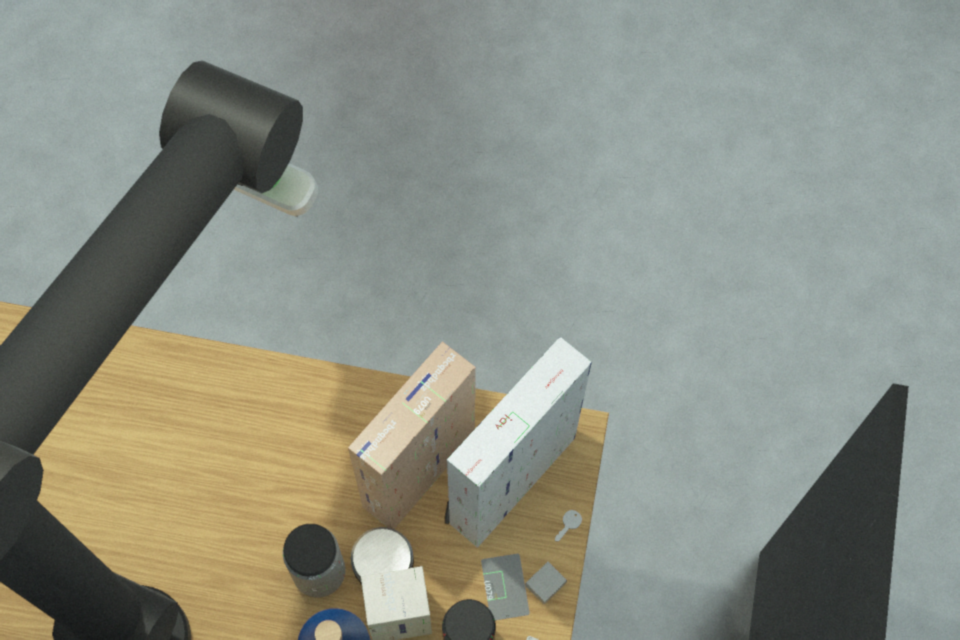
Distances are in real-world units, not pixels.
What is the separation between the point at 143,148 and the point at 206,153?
1569 mm

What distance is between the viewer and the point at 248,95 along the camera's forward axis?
1613 mm

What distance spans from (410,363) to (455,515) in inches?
34.80

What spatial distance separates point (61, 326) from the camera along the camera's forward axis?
138.9cm

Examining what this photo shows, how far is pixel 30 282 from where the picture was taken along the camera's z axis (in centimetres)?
296.5

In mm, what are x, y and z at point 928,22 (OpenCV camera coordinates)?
(939, -623, 3199)

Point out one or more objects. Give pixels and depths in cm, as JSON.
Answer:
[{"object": "block", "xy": [546, 583], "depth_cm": 207.4}, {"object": "jar", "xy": [314, 560], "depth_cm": 196.4}]

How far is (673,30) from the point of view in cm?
318.6

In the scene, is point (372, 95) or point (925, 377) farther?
point (372, 95)

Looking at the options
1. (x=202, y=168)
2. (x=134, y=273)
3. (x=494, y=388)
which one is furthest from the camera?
(x=494, y=388)

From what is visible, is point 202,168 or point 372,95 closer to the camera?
point 202,168

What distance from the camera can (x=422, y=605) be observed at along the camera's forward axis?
194.7 centimetres

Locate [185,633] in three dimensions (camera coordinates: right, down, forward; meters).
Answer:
(-0.392, 0.417, 2.033)

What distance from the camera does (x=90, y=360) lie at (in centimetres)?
140.5

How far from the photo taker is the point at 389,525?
209.6 centimetres

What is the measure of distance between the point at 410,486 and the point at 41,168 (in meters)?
1.393

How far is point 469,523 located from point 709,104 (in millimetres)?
1394

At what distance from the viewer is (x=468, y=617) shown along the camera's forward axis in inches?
77.18
